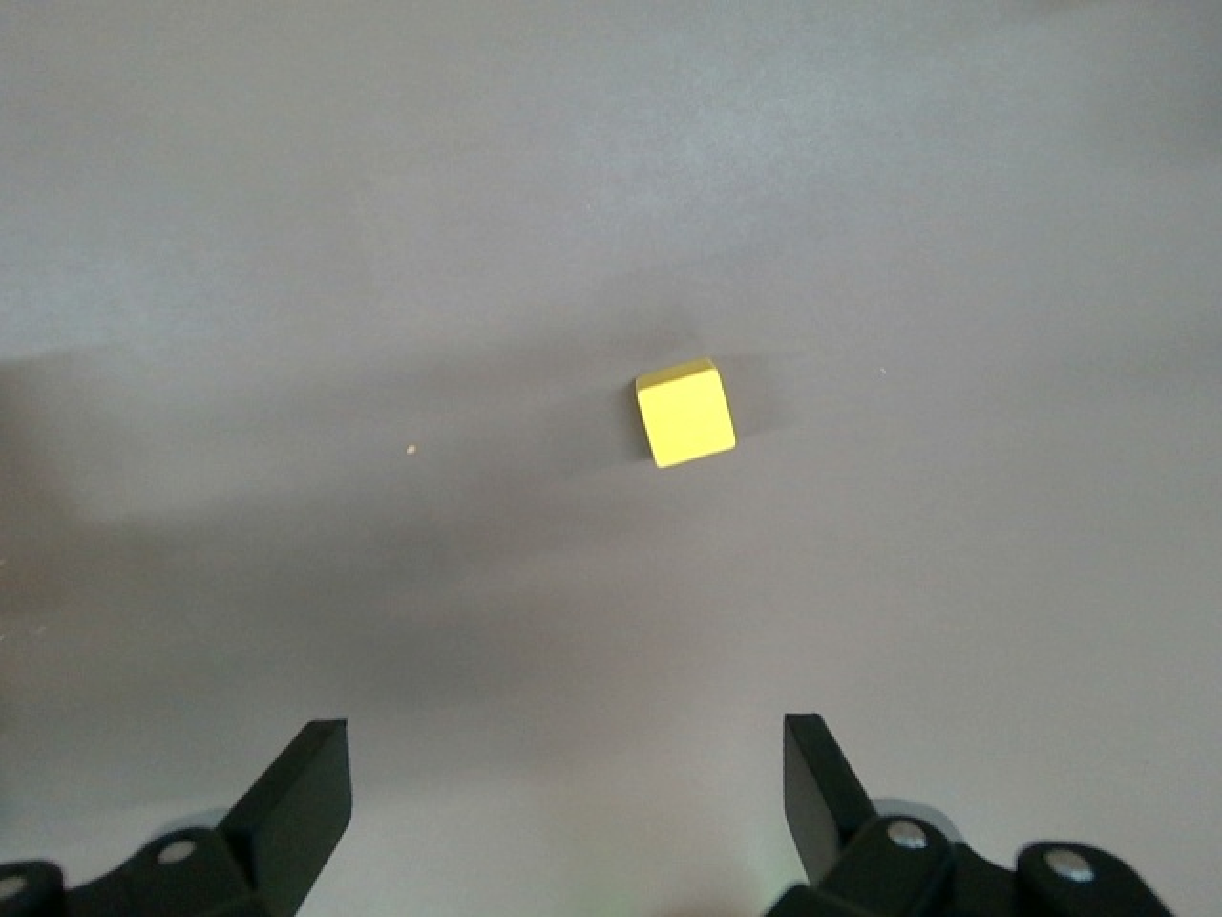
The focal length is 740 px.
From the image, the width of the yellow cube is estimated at five centimetres.
